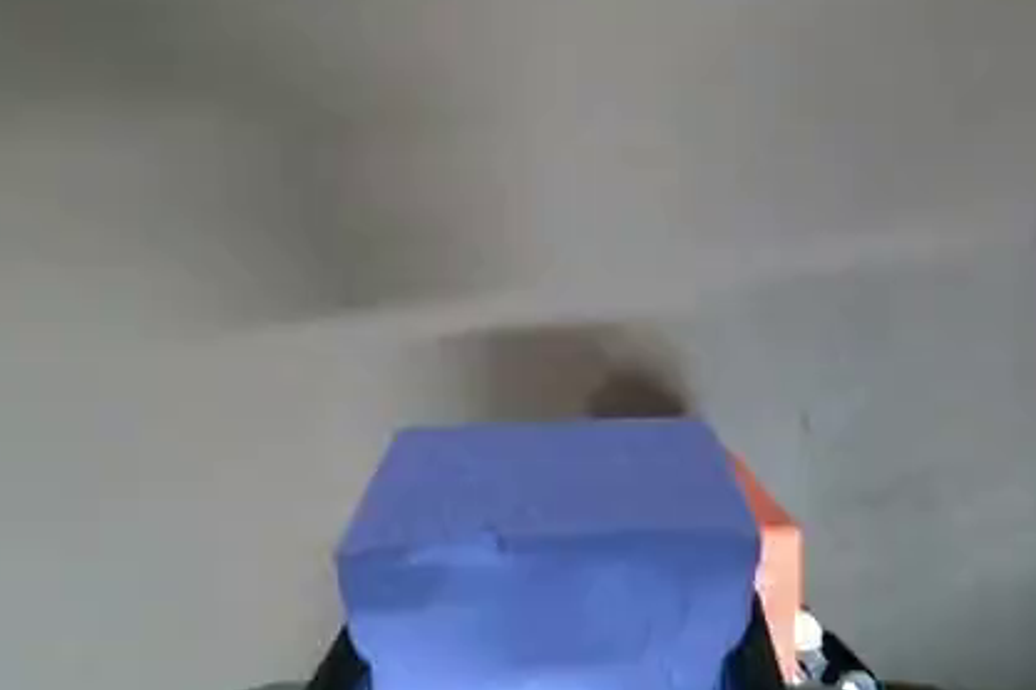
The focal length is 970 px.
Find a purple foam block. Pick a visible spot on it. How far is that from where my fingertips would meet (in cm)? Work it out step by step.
Where the fingertips would meet: pixel (566, 624), depth ~ 15.6 cm
Purple foam block: pixel (547, 579), depth ~ 12.9 cm
Forward = object depth - fingertip depth = 12.9 - 15.6 = -2.7 cm
Right of the fingertips ~ -0.1 cm
Down from the fingertips ~ -1.5 cm
Total distance = sqrt(forward**2 + right**2 + down**2) = sqrt((-2.7)**2 + (-0.1)**2 + (-1.5)**2) = 3.1 cm
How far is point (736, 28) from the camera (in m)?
0.301
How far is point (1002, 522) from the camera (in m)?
0.345
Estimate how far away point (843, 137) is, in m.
0.313
